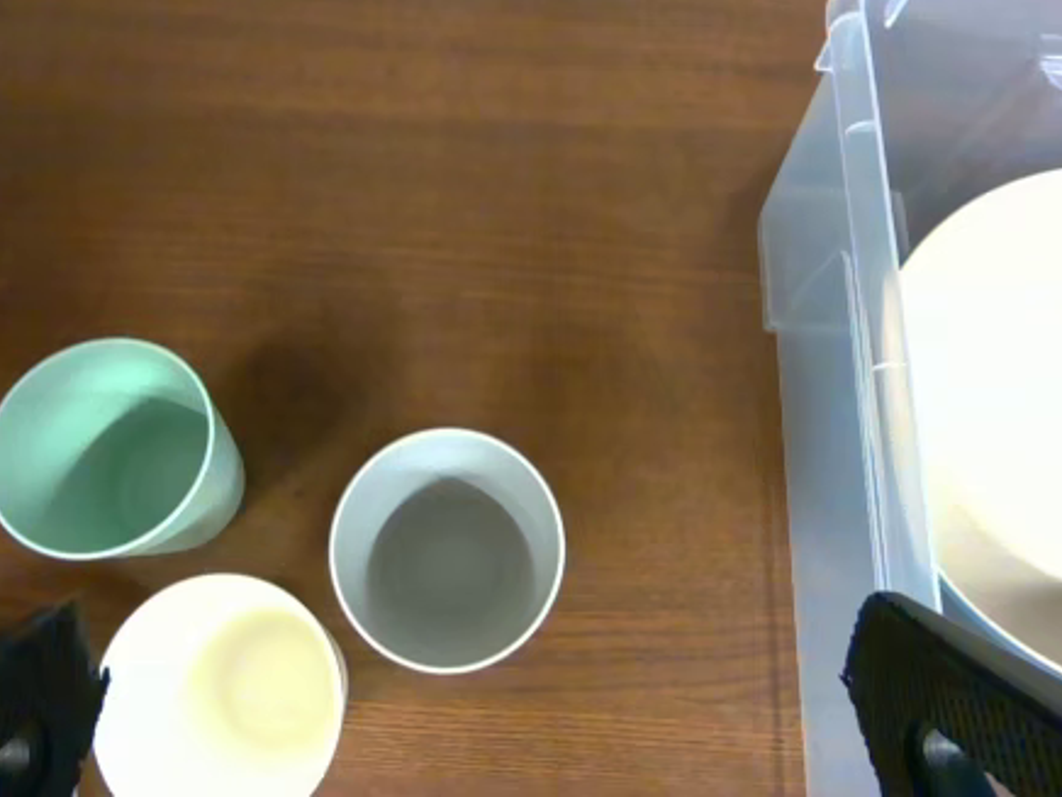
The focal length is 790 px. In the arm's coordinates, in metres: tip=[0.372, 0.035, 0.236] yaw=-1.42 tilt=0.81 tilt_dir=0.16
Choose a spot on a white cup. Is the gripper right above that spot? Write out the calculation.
White cup: at (222, 712)
Going straight down, the gripper lands at: (477, 648)
Gap right in the picture ~ -0.101 m
Gap up in the picture ~ -0.024 m
Picture right, in the arm's axes = (cos(yaw), sin(yaw)) = (cos(-1.42), sin(-1.42)) = (0.150, -0.989)
Picture up, in the arm's axes = (-sin(yaw), cos(yaw)) = (0.989, 0.150)
Move = gap right * picture right + gap up * picture up = -0.101 * (0.150, -0.989) + (-0.024) * (0.989, 0.150) = (-0.039, 0.096) m
Target = tip + move = (0.372, 0.035) + (-0.039, 0.096) = (0.333, 0.131) m
Length of the move = sqrt((-0.039)**2 + 0.096**2) = 0.104 m
Lined up (within 0.02 m)? 0.104 >= 0.02, so no
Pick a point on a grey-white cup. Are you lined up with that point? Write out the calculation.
Grey-white cup: at (449, 537)
Going straight down, the gripper lands at: (477, 648)
Gap right in the picture ~ -0.013 m
Gap up in the picture ~ 0.046 m
Picture right, in the arm's axes = (cos(yaw), sin(yaw)) = (cos(-1.42), sin(-1.42)) = (0.150, -0.989)
Picture up, in the arm's axes = (-sin(yaw), cos(yaw)) = (0.989, 0.150)
Move = gap right * picture right + gap up * picture up = -0.013 * (0.150, -0.989) + 0.046 * (0.989, 0.150) = (0.044, 0.020) m
Target = tip + move = (0.372, 0.035) + (0.044, 0.020) = (0.416, 0.055) m
Length of the move = sqrt(0.044**2 + 0.020**2) = 0.048 m
Lined up (within 0.02 m)? 0.048 >= 0.02, so no
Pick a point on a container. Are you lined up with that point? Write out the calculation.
Container: at (1012, 67)
Going straight down, the gripper lands at: (477, 648)
Gap right in the picture ~ 0.201 m
Gap up in the picture ~ 0.208 m
Picture right, in the arm's axes = (cos(yaw), sin(yaw)) = (cos(-1.42), sin(-1.42)) = (0.150, -0.989)
Picture up, in the arm's axes = (-sin(yaw), cos(yaw)) = (0.989, 0.150)
Move = gap right * picture right + gap up * picture up = 0.201 * (0.150, -0.989) + 0.208 * (0.989, 0.150) = (0.236, -0.168) m
Target = tip + move = (0.372, 0.035) + (0.236, -0.168) = (0.608, -0.133) m
Length of the move = sqrt(0.236**2 + (-0.168)**2) = 0.290 m
Lined up (within 0.02 m)? 0.290 >= 0.02, so no
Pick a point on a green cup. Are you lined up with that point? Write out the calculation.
Green cup: at (108, 452)
Going straight down, the gripper lands at: (477, 648)
Gap right in the picture ~ -0.157 m
Gap up in the picture ~ 0.076 m
Picture right, in the arm's axes = (cos(yaw), sin(yaw)) = (cos(-1.42), sin(-1.42)) = (0.150, -0.989)
Picture up, in the arm's axes = (-sin(yaw), cos(yaw)) = (0.989, 0.150)
Move = gap right * picture right + gap up * picture up = -0.157 * (0.150, -0.989) + 0.076 * (0.989, 0.150) = (0.052, 0.167) m
Target = tip + move = (0.372, 0.035) + (0.052, 0.167) = (0.424, 0.202) m
Length of the move = sqrt(0.052**2 + 0.167**2) = 0.175 m
Lined up (within 0.02 m)? 0.175 >= 0.02, so no
